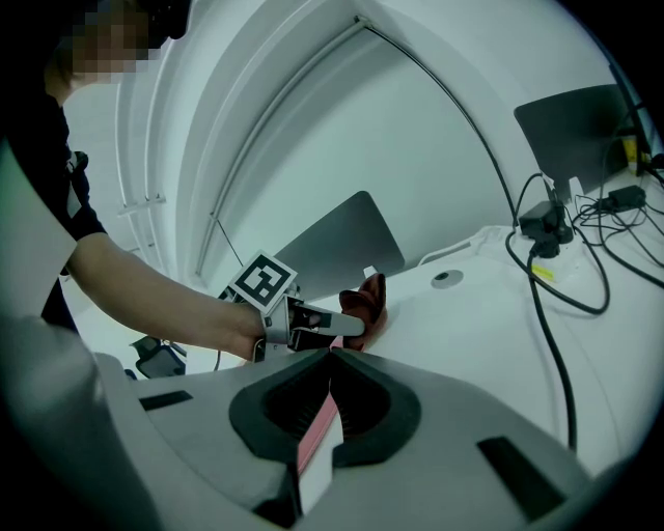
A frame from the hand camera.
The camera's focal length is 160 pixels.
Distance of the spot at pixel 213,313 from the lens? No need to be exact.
Maybe 16 centimetres.

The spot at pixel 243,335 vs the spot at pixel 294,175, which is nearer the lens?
Looks like the spot at pixel 243,335.

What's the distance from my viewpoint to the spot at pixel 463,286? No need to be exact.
That's 23 centimetres.

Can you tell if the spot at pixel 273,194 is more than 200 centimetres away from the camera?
No

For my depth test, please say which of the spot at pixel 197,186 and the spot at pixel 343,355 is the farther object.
Looks like the spot at pixel 197,186.

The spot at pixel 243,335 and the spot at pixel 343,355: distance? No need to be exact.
About 14 centimetres, straight-line.

